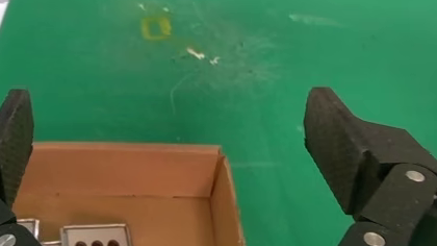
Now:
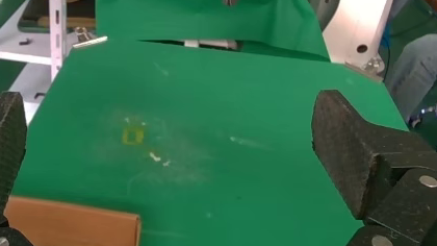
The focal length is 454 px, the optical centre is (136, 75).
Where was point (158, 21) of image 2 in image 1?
out of view
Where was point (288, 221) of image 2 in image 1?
[408, 121]
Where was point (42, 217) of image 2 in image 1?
[58, 168]
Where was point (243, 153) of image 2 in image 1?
[315, 35]
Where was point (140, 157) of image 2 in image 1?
[176, 56]
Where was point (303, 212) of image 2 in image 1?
[421, 105]
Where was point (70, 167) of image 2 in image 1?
[77, 82]
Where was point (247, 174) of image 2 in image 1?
[329, 63]
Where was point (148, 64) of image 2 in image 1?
out of view
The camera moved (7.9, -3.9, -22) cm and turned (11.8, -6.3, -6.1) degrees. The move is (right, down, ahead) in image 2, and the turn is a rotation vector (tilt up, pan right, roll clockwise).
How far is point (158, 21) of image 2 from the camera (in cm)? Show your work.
Match in image 1: out of view, so can't triangulate
Estimated depth ≈ 141.6 cm
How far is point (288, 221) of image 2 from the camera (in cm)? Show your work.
Match in image 1: (408, 121)
Lens distortion: small
Corrected for the turn = (408, 121) rotated by (-11.8, 6.3, 6.1) degrees = (485, 263)
Parallax in x = 485 - 288 = 197 px
Pixels from centre = 485 - 136 = 349 px
Depth = (focal length * move right - pixels from centre * move ahead) / parallax = (454 * 7.9 - 349 * (-22)) / 197 = (3586.6 - (-7678)) / 197 = 11264.6 / 197 = 57.2 cm
